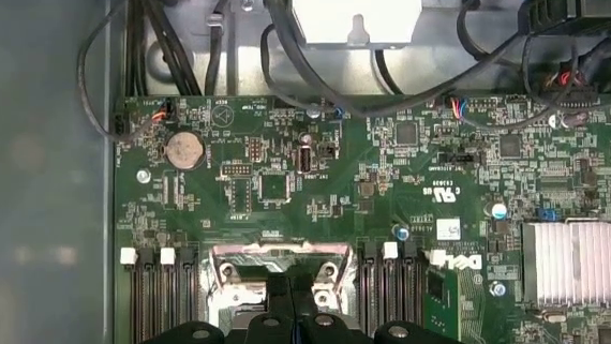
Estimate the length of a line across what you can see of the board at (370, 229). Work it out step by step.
Real size: about 23.5 cm
Edges: (114, 218), (548, 238)
Size in pixels = sqrt((548 - 114)^2 + (238 - 218)^2) = 434 px
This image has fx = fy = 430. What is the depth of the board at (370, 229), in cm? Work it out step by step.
Distance = focal length * real size / size in pixels = 430 * 23.5 / 434 = 23.3 cm
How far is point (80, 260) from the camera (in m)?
0.20
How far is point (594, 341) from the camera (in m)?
0.23
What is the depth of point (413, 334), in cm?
10.5
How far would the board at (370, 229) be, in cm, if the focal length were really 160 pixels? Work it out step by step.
Distance = focal length * real size / size in pixels = 160 * 23.5 / 434 = 8.7 cm
